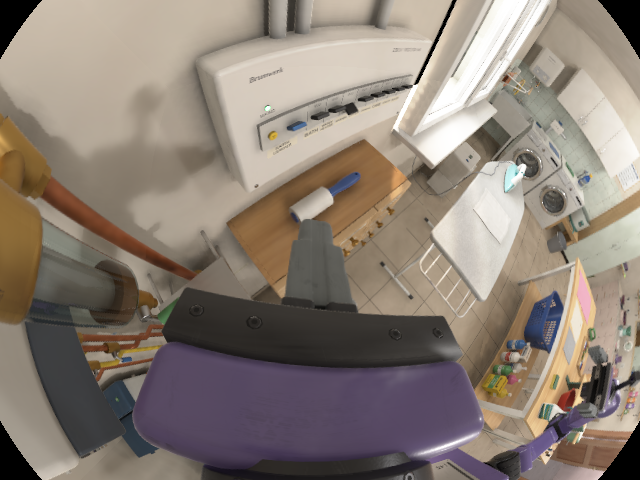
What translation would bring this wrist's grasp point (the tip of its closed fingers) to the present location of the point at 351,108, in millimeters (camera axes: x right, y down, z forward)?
(59, -225, 179)

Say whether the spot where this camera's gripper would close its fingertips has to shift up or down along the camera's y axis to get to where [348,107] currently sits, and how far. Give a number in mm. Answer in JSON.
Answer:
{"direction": "up", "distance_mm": 225}

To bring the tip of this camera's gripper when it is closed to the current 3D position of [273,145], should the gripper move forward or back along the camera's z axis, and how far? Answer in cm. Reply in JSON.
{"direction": "forward", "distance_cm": 15.2}

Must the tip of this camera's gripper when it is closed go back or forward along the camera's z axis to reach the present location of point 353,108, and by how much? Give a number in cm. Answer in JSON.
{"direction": "forward", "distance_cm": 18.1}

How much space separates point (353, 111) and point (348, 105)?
0.54 inches

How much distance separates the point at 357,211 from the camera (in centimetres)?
57.6

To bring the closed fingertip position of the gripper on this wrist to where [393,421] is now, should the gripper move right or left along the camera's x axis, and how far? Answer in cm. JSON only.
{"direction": "right", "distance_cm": 2.2}

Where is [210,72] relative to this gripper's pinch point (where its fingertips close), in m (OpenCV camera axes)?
(-0.108, -0.171, 0.008)

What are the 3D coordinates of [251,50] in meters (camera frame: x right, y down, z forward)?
(-0.078, -0.215, 0.178)

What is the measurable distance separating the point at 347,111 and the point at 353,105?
0.020 meters

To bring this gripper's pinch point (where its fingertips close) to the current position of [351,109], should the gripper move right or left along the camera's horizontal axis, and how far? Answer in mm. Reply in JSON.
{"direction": "right", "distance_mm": 59}

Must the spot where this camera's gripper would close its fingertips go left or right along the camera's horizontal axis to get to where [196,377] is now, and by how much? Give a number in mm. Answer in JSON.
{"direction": "left", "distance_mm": 23}

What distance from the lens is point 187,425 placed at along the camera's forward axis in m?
0.028

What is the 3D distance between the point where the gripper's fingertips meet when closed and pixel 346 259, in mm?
1488

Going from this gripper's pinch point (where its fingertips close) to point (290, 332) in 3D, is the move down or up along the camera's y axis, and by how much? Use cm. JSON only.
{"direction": "down", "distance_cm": 2.7}

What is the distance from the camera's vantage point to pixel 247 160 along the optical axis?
0.302 meters

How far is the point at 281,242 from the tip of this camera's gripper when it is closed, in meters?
0.381

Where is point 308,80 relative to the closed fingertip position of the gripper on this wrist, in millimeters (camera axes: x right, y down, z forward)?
(-11, -212, 90)

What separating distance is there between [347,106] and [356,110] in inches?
0.73

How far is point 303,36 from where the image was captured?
20.4 centimetres
